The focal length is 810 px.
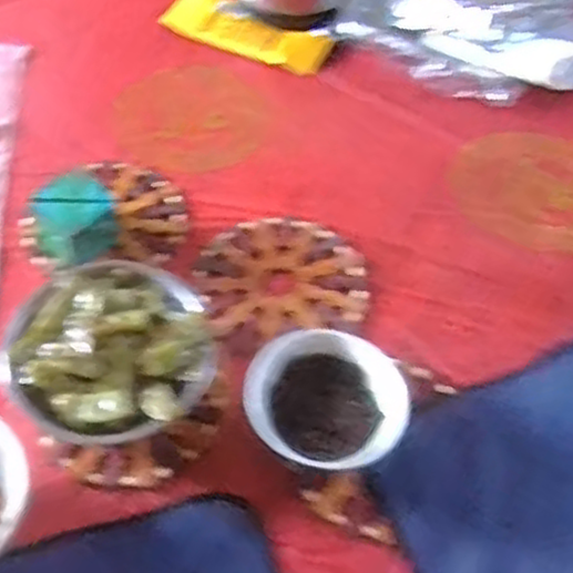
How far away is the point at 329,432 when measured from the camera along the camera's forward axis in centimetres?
66.5

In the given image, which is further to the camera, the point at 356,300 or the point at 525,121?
the point at 525,121

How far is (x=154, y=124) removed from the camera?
91.1 cm

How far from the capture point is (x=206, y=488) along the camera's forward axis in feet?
2.205

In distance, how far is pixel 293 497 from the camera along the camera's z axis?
2.188ft

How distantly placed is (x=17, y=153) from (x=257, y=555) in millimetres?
502

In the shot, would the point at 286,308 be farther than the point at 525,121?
No

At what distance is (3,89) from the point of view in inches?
36.33

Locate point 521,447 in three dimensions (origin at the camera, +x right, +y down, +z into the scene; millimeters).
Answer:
(193, 132, 697)

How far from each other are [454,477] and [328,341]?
0.148m

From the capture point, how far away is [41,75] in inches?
36.94

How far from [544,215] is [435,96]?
7.61 inches

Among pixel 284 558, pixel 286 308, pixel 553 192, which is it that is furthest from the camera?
pixel 553 192

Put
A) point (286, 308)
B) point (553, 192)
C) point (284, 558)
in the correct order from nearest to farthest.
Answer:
point (284, 558) → point (286, 308) → point (553, 192)

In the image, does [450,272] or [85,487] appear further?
[450,272]

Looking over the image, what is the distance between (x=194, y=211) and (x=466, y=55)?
358 mm

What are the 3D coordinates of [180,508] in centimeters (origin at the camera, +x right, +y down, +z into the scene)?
(-8.5, 17.4, 64.7)

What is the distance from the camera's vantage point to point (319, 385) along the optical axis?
0.683m

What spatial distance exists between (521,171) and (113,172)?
444 millimetres

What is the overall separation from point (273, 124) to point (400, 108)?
150 millimetres

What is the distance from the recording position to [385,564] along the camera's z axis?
64.2 centimetres

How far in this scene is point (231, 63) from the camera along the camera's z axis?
0.973 m

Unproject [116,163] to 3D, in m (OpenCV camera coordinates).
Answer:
(-0.186, -0.135, 0.867)
